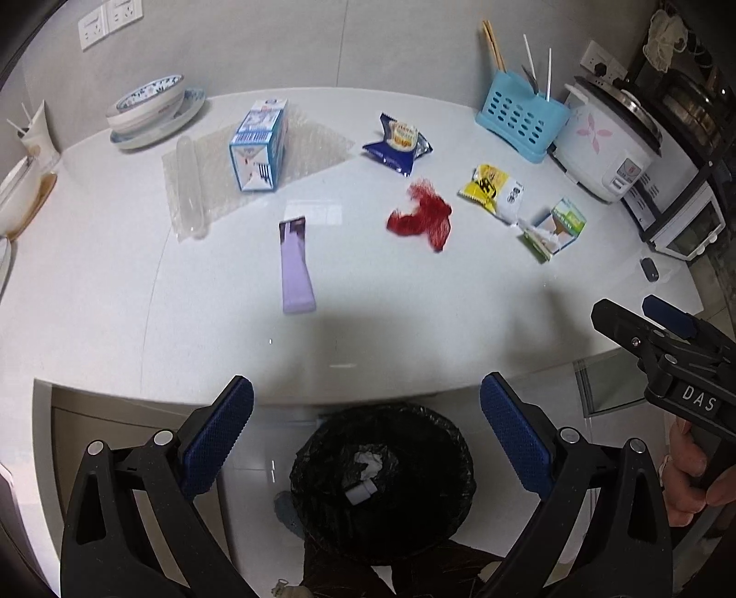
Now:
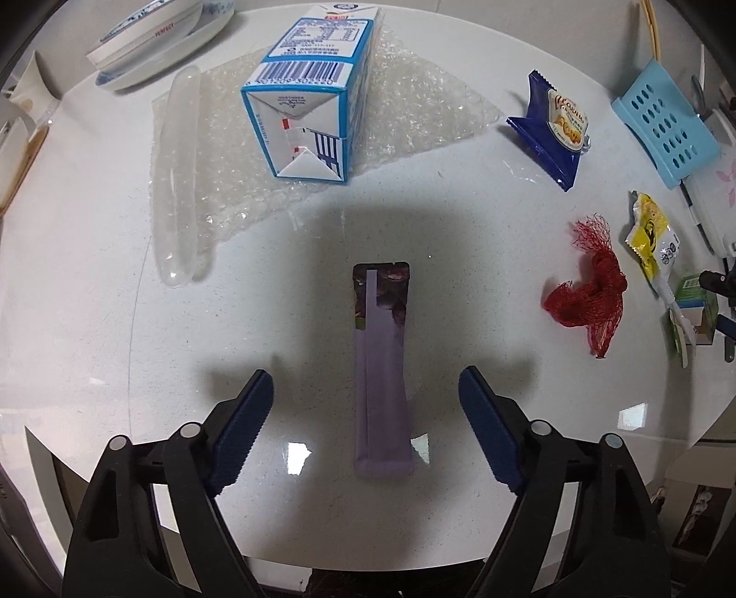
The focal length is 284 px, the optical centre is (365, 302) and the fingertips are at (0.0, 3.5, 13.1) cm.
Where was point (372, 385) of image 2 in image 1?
[289, 268]
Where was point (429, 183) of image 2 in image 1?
[318, 186]
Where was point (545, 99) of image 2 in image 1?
[389, 128]
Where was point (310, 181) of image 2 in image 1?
[257, 191]
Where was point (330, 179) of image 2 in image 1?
[266, 188]
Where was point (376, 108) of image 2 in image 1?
[290, 154]
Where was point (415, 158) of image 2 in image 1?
[310, 176]
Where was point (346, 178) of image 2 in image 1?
[274, 187]
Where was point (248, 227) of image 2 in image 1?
[227, 214]
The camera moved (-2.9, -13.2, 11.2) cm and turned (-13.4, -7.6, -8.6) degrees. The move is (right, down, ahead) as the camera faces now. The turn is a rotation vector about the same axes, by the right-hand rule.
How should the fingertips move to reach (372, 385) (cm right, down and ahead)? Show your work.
Match in image 1: (289, 268)
Lens distortion: small
Corrected for the turn = (289, 268) rotated by (13.4, 7.6, 8.6) degrees = (336, 191)
Shift in y = 191 − 385 = -194 px
Pixels from centre = 191 − 302 = -111 px
Depth = (focal length × move down − pixels from centre × move ahead) / shift = (284 × (-13.2) − (-111) × 11.2) / (-194) = (-3748.8 − (-1243.2)) / (-194) = -2505.6 / (-194) = 12.9 cm
Right of the camera = (x − centre x) × depth / focal length = (372 − 365) × 12.9 / 284 = 0.3 cm
Down from the camera = (y − centre y) × depth / focal length = (385 − 302) × 12.9 / 284 = 3.8 cm
From the fingertips = (right, down, depth) − fingertips = (0.3, 3.8, 12.9) − (0.0, 3.5, 13.1) = (0.3, 0.3, -0.2) cm
Between the fingers? yes
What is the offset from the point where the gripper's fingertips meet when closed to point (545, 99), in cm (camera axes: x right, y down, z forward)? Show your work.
Match in image 1: (389, 128)
Lens distortion: too large to triangulate
Depth ≈ 14.0 cm
Right of the camera ≈ 13.6 cm
Down from the camera ≈ -15.4 cm
From the fingertips = (right, down, depth) − fingertips = (13.6, -15.4, 14.0) − (0.0, 3.5, 13.1) = (13.6, -18.9, 0.9) cm
Between the fingers? no
